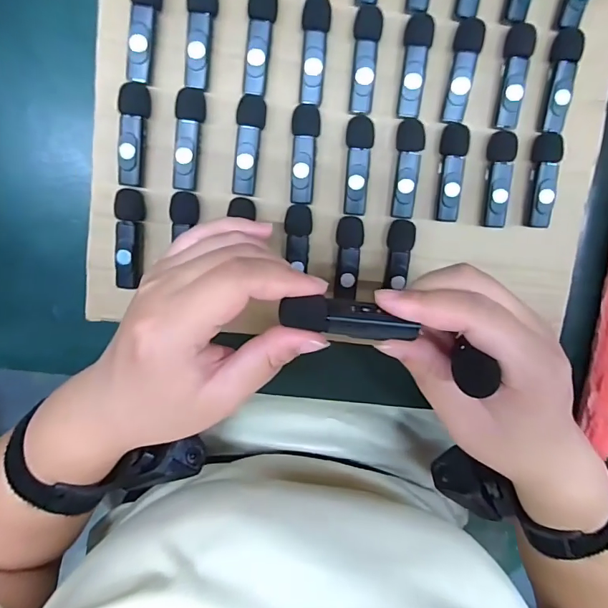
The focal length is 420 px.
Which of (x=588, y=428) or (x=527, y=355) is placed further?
(x=588, y=428)

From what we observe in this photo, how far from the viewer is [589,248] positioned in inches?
12.49

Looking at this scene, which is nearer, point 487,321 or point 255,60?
point 487,321

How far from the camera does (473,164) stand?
0.292 m

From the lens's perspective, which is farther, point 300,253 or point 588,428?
point 588,428

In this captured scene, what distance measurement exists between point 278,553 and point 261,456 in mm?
100

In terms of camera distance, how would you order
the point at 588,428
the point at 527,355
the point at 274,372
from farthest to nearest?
1. the point at 588,428
2. the point at 274,372
3. the point at 527,355

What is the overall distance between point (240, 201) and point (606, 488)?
27.6 centimetres

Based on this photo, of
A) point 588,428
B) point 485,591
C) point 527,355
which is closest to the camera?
point 527,355

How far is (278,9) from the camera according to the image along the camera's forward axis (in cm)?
25.7

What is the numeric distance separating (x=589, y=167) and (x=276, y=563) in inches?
12.59

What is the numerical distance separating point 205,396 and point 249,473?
0.120 m

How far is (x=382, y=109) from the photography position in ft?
0.922

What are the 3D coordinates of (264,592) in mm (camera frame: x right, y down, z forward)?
(-18, 131, 215)

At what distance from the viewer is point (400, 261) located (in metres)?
0.295

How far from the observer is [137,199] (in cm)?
28.2

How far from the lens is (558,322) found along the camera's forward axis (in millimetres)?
325

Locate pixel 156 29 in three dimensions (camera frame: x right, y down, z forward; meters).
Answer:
(-0.095, -0.177, 0.256)

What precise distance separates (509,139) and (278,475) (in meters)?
0.278

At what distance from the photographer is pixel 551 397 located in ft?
0.609

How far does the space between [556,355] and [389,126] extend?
184 millimetres

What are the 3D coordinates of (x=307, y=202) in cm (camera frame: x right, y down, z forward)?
(0.3, -7.1, 28.3)

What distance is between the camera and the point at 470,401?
202 mm
